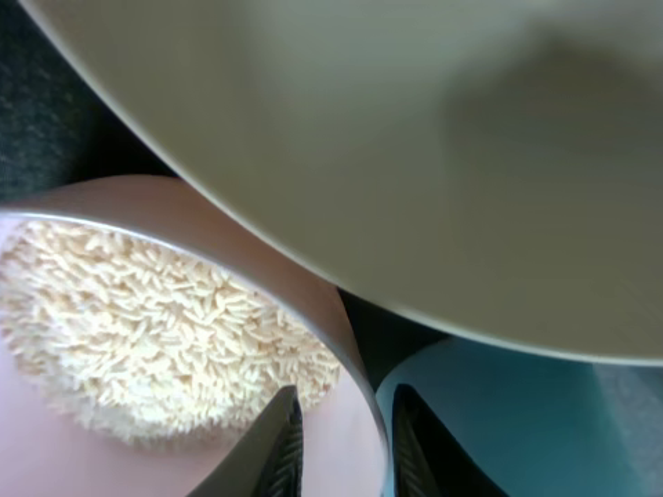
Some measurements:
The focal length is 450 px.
Could you estimate how far the point at (x=178, y=224) is from the camera? A rough figure will do. Tell me briefly.
Answer: That's 0.09 m.
Could you estimate how far the point at (x=531, y=461) is from the camera? A rough figure will do. Tell me briefly.
Answer: That's 0.11 m.
Could you estimate how far the point at (x=605, y=126) is from the camera? A rough figure will do. Tell me briefly.
Answer: That's 0.10 m.
Could you estimate how far the point at (x=336, y=456) is from the camera? A rough figure will do. Tell me briefly.
Answer: That's 0.12 m.
Could you estimate how far the point at (x=344, y=159) is from the camera? A rough figure will do. Tell me briefly.
Answer: That's 0.08 m.
Could you estimate how far the point at (x=346, y=224) is from the camera? A rough figure will do. Tell me briefly.
Answer: That's 0.08 m.
Along the viewing direction, how far away is the point at (x=113, y=355)? A rough figure will do. Tell me briefly.
Answer: It's 0.13 m away.
